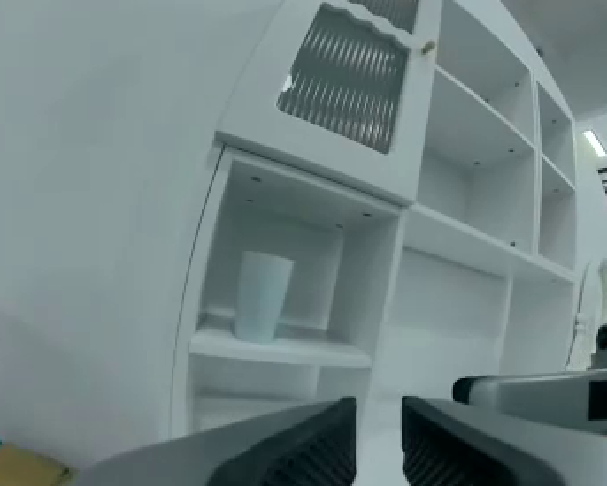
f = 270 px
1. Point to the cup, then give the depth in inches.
(x=262, y=297), 14.1 in
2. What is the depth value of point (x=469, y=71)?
about 26.7 in
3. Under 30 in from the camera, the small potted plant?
I can't find the small potted plant in this picture.
